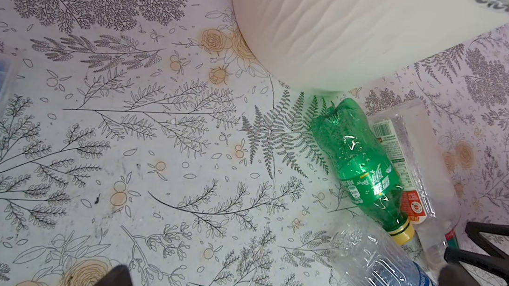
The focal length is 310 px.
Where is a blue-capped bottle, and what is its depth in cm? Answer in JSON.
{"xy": [368, 259], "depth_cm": 30.5}
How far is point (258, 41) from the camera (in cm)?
34.8
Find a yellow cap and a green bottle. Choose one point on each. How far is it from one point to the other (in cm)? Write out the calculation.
Yellow cap: pixel (406, 233), depth ~ 35.1 cm
Green bottle: pixel (340, 130), depth ~ 34.0 cm
Offset across the image ~ 13.2 cm
Depth offset = 35.1 - 34.0 = 1.1 cm
Straight-line distance = sqrt(offset across the image**2 + depth offset**2) = sqrt(13.2**2 + 1.1**2) = 13.2 cm
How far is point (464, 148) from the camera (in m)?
0.49
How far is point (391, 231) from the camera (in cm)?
35.1
